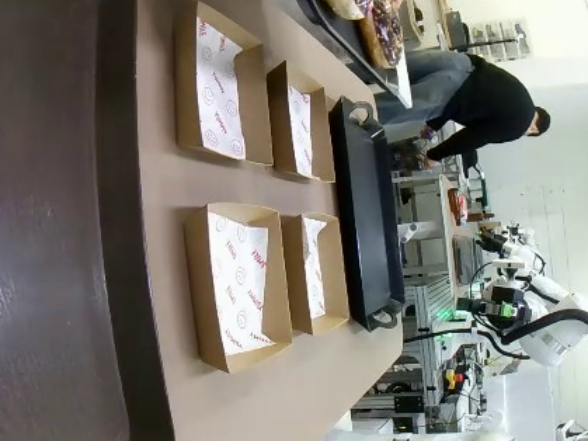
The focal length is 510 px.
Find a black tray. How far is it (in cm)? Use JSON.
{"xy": [366, 302], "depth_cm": 86.3}
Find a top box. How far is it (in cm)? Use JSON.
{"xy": [223, 141], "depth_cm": 47.9}
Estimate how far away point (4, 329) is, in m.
0.23
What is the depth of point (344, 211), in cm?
78.9
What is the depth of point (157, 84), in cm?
38.5
